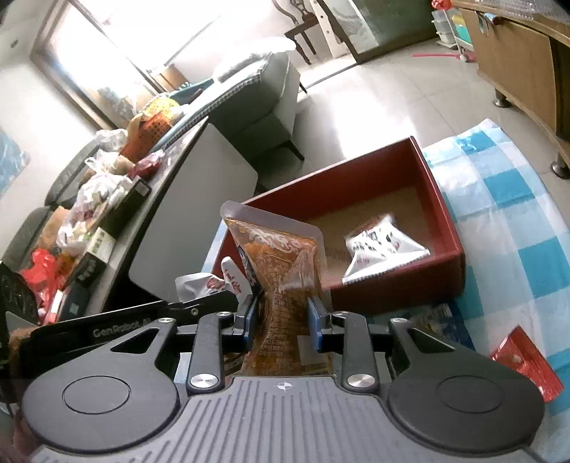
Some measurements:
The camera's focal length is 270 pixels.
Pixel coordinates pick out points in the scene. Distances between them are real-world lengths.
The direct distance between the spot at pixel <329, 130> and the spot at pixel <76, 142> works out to 2.16 m.
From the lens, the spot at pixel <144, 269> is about 0.48 m away.
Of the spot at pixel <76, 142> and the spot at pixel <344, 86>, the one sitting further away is the spot at pixel <76, 142>.
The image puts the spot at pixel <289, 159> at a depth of 1.14 m.
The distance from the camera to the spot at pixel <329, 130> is 1.11 m.
